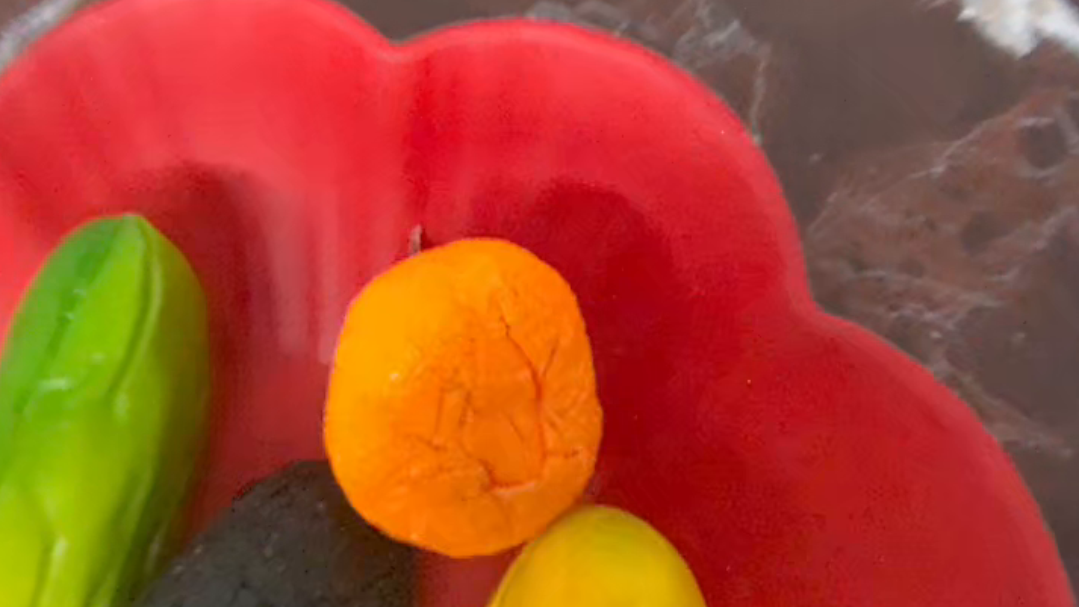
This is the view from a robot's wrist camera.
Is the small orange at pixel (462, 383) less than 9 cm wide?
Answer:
yes
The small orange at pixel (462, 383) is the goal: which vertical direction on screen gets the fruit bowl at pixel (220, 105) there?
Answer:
down
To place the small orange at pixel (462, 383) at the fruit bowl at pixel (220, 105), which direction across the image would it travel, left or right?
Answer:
left
